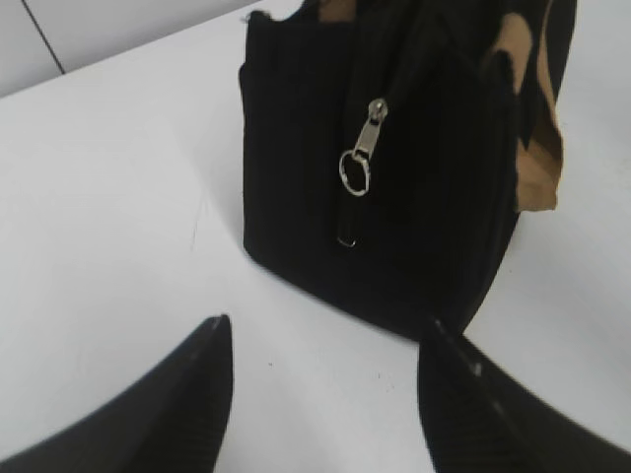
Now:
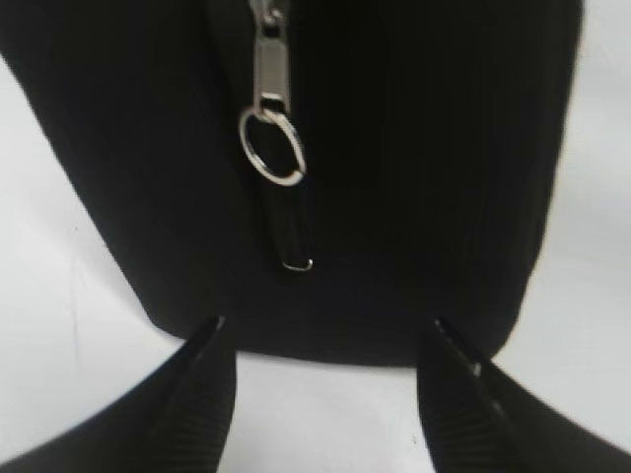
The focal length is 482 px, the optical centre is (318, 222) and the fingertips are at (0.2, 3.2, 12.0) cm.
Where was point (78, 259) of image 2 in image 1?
[207, 190]
